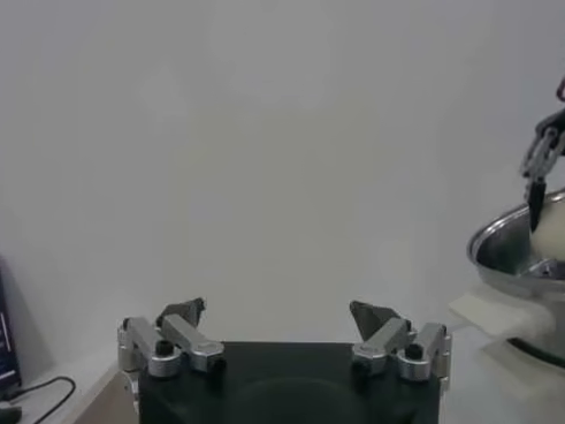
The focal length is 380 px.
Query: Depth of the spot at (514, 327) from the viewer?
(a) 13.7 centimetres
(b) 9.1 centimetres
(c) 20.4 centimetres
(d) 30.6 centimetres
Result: d
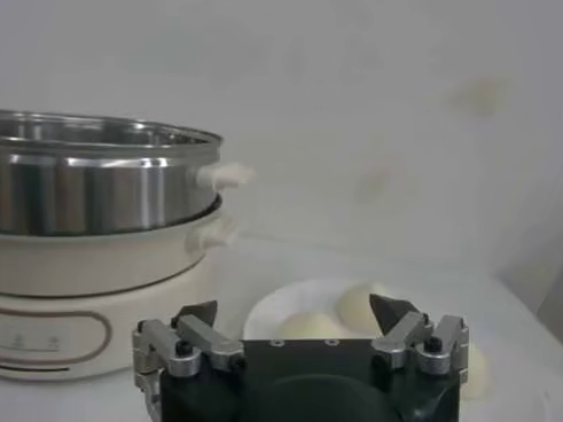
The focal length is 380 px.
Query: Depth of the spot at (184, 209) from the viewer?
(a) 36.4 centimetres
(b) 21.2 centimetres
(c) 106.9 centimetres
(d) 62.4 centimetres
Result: a
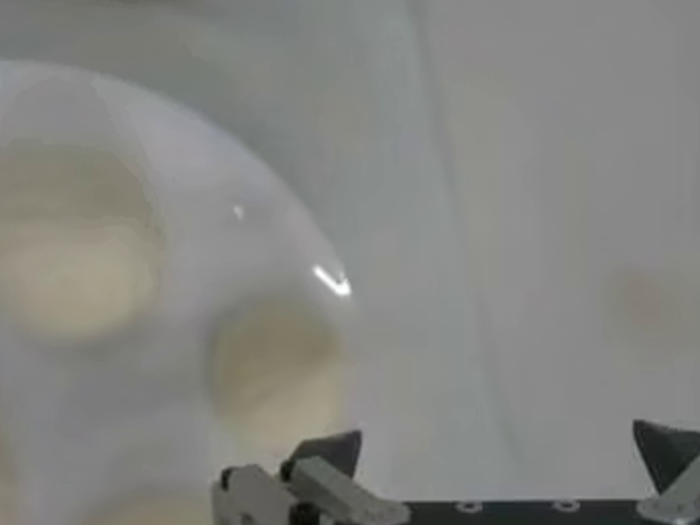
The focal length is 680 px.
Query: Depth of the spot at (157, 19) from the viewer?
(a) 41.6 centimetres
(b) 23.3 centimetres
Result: a
